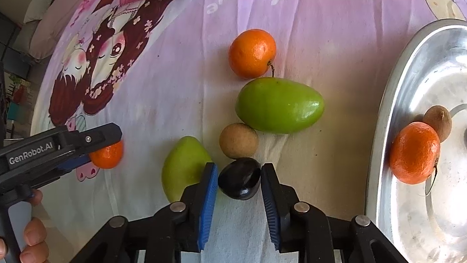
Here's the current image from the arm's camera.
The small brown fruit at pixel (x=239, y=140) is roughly 2.6 centimetres across.
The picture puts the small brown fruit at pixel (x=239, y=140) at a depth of 12.8 centimetres.
